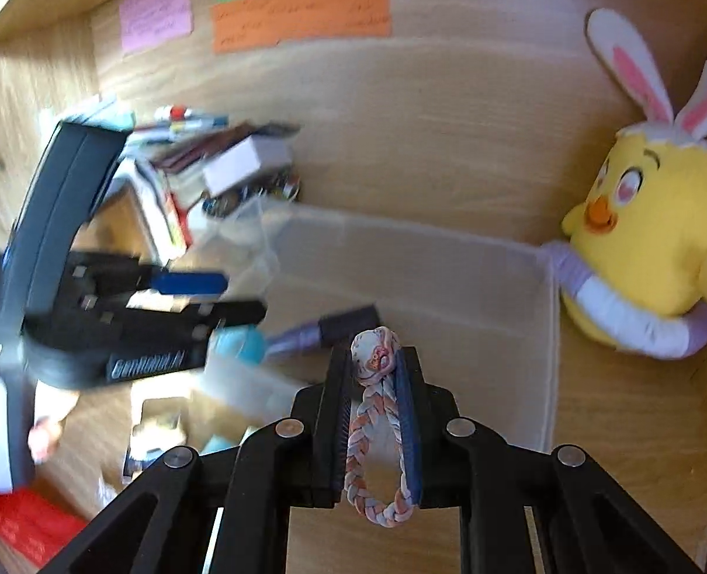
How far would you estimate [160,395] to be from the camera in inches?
9.67

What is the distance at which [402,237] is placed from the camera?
270mm

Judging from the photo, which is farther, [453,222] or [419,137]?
[453,222]

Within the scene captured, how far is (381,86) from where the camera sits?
309 millimetres

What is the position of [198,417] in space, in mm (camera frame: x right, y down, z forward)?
(-111, 94, 232)

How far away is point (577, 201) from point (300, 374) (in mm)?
306

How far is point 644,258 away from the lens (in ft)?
0.57

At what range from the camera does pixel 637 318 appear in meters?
0.17

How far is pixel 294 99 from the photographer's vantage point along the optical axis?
346 millimetres

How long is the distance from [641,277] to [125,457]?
14.56 inches

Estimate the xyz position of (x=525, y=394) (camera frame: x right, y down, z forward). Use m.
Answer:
(0.120, 0.077, 0.227)

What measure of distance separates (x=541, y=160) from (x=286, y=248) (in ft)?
0.85

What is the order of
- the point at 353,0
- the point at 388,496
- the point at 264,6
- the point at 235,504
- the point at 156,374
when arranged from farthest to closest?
the point at 264,6 > the point at 353,0 > the point at 388,496 > the point at 156,374 > the point at 235,504

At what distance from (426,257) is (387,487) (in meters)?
0.17

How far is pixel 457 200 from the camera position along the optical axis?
0.36 metres

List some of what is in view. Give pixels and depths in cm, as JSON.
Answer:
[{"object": "bin", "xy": [492, 291], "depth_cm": 26.7}]

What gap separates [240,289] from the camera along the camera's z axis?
1.035 ft

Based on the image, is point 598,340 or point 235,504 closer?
point 235,504
